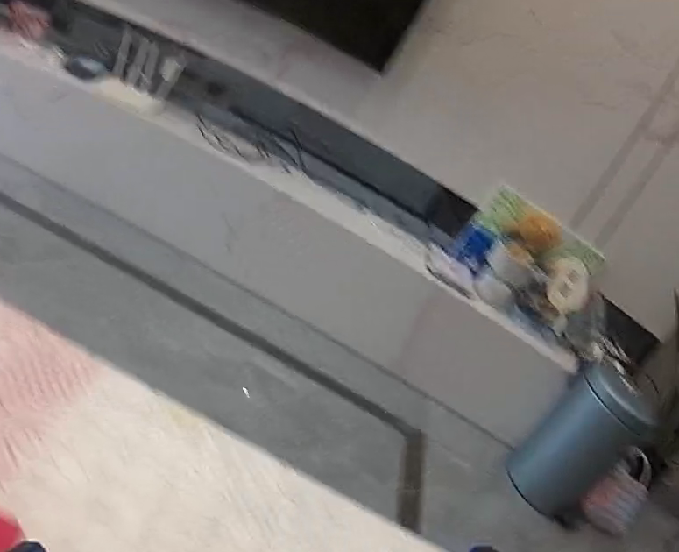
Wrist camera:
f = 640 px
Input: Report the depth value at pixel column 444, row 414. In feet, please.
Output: 5.9 feet
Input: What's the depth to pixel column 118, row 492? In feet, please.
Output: 1.6 feet
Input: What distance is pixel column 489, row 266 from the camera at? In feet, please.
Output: 6.0 feet
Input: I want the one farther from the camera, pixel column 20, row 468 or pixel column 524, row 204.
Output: pixel column 524, row 204
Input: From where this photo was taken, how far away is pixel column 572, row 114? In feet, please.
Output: 5.8 feet
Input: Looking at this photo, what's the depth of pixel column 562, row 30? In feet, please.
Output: 5.5 feet
